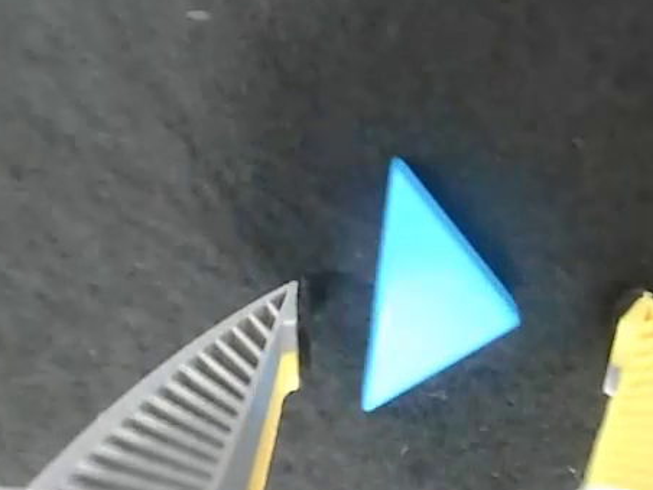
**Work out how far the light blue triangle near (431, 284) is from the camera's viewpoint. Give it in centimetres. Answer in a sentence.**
Looking through the camera, the light blue triangle near (431, 284) is about 11.1 centimetres away.

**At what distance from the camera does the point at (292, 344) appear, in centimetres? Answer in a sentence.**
From the lens, the point at (292, 344) is about 11.0 centimetres away.

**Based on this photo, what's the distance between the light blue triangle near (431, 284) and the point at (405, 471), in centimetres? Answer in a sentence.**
The distance of the light blue triangle near (431, 284) from the point at (405, 471) is about 4.6 centimetres.

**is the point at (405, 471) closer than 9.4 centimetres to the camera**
no

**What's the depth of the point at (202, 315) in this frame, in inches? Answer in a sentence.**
The range from the camera to the point at (202, 315) is 4.9 inches.

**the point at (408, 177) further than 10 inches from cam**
no

